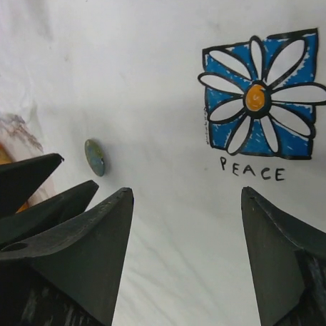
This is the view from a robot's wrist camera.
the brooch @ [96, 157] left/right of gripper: Left
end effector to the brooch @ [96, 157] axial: 0.12 meters
